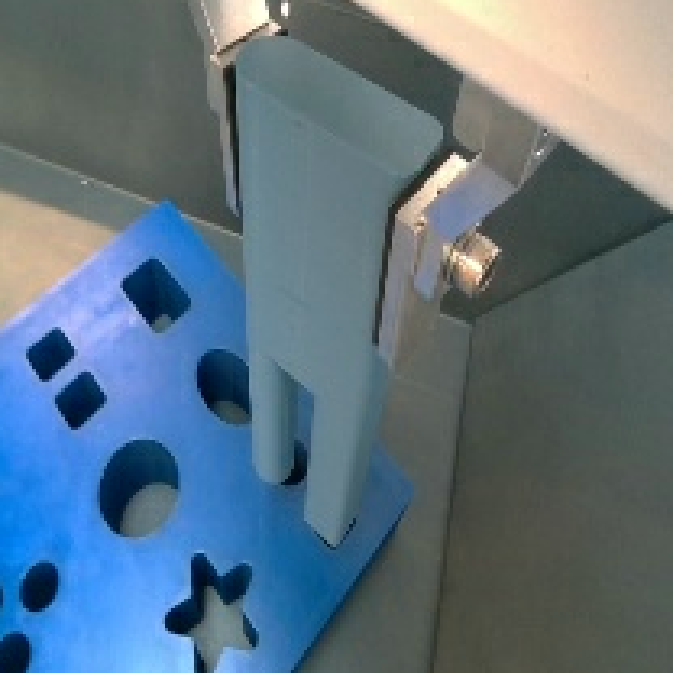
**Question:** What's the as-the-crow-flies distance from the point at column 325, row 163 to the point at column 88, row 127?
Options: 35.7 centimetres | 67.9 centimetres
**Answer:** 35.7 centimetres

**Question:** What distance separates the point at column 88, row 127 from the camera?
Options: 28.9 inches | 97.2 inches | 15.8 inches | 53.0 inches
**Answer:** 15.8 inches

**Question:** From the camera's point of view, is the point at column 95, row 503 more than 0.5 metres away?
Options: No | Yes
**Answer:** No

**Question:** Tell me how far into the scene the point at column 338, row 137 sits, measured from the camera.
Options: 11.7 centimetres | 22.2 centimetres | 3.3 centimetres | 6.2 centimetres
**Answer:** 11.7 centimetres

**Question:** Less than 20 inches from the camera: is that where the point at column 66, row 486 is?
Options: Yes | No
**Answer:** Yes

